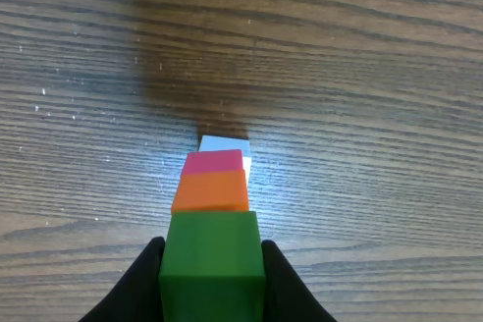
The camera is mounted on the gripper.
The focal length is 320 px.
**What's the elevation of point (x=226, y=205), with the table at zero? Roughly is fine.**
It's 3 inches up.

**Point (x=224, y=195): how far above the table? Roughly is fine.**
Its height is 3 inches.

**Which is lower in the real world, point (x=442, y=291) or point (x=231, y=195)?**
Point (x=442, y=291) is lower.

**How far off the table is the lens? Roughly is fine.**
The camera is at 7 inches.

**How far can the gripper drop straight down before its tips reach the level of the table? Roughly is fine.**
The tips are 4 inches up.

